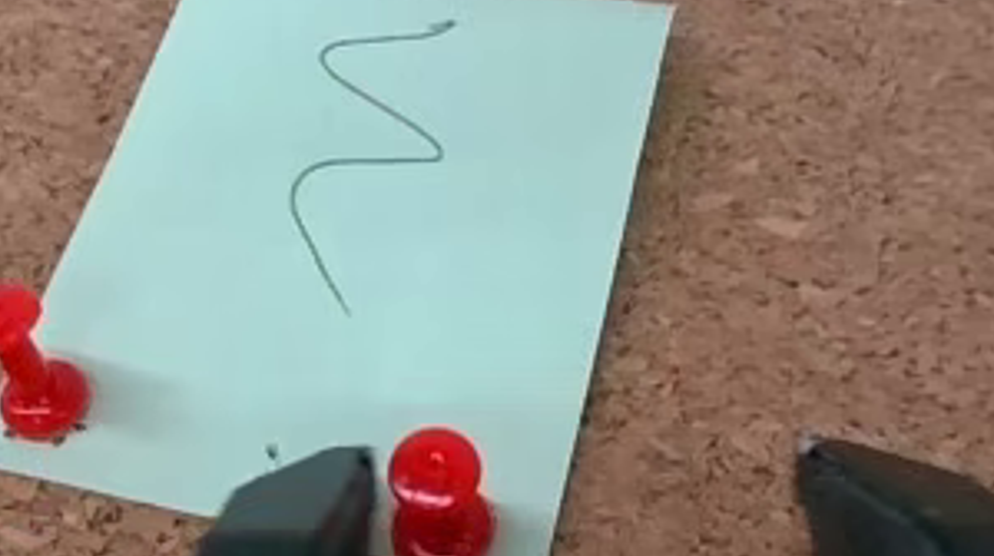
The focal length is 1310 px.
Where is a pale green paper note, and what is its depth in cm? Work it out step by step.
Location: (468, 263)
Edge pixels: (101, 185), (605, 300)
Size in the image = sqrt((605 - 101)^2 + (300 - 185)^2) = 517 px
Real size: about 5.0 cm
Depth = focal length * real size / size in the image = 1310 * 5.0 / 517 = 12.7 cm
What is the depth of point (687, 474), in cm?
11.0
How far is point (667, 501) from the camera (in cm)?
10.8
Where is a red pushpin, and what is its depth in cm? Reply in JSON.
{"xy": [44, 395], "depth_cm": 11.0}
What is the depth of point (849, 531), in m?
0.087
